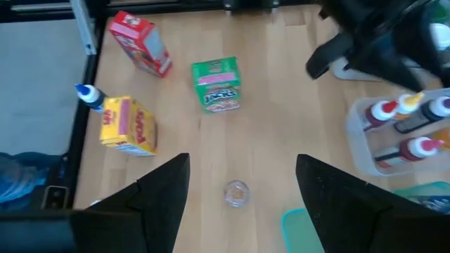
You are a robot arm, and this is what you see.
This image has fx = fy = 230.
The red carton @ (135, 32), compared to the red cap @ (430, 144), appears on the left side in the image.
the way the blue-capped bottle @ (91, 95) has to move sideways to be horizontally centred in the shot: right.
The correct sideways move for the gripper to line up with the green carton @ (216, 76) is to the left.
